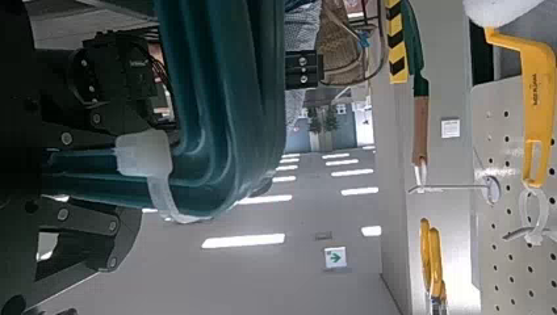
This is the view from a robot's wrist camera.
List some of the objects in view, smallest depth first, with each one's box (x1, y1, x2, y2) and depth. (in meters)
1. yellow-handled tool: [485, 28, 556, 188]; 0.182 m
2. white pegboard: [472, 76, 557, 315]; 0.334 m
3. yellow-handled tool: [430, 228, 443, 315]; 0.354 m
4. brown woven basket: [317, 0, 364, 85]; 1.620 m

